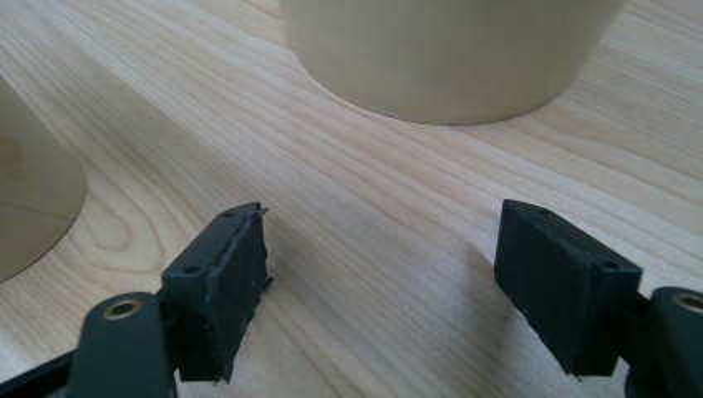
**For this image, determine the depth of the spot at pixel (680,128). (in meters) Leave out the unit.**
0.133

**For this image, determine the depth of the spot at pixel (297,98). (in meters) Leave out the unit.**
0.140

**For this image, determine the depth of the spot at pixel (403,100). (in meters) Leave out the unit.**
0.127

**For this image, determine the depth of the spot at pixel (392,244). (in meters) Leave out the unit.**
0.110

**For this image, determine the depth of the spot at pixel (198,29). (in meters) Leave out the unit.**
0.162

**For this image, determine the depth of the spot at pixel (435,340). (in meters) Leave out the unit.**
0.096

